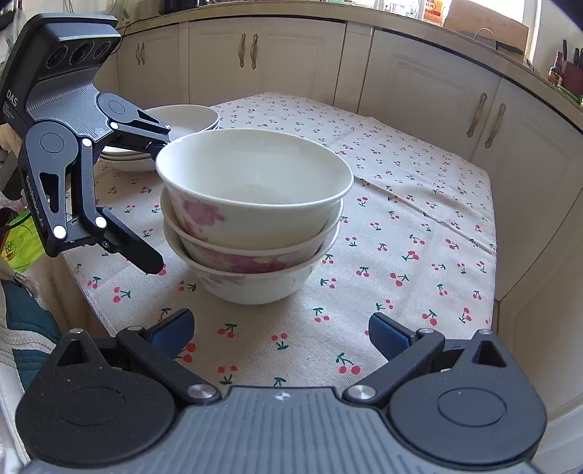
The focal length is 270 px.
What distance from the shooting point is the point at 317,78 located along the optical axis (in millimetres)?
756

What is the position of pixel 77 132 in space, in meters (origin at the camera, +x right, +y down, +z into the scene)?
(-0.135, -0.077, 0.128)

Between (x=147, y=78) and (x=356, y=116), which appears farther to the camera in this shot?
(x=147, y=78)

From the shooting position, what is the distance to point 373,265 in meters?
0.219

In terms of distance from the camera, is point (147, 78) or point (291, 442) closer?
point (291, 442)

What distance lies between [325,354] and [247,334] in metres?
0.051

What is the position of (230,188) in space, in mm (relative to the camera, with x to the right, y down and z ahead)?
(-37, -44, 189)

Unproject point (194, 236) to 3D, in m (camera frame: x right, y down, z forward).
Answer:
(-0.042, -0.006, 0.125)

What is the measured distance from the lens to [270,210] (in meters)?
0.106

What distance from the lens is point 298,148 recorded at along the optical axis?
0.182 m

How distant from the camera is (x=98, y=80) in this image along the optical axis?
1.212 m

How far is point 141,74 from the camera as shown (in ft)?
3.956

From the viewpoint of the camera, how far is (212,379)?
0.143m

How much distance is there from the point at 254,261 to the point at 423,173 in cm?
35.5

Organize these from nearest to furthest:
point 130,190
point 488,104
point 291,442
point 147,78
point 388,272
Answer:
1. point 291,442
2. point 388,272
3. point 130,190
4. point 488,104
5. point 147,78

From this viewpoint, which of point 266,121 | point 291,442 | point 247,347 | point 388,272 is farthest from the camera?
point 266,121

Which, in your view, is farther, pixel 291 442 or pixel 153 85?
pixel 153 85

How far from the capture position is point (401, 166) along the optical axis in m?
0.372

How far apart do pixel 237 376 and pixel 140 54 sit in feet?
5.700

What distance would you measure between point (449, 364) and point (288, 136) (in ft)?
0.562

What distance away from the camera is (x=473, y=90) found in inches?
19.62

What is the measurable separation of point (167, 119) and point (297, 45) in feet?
2.028

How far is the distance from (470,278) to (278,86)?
907mm
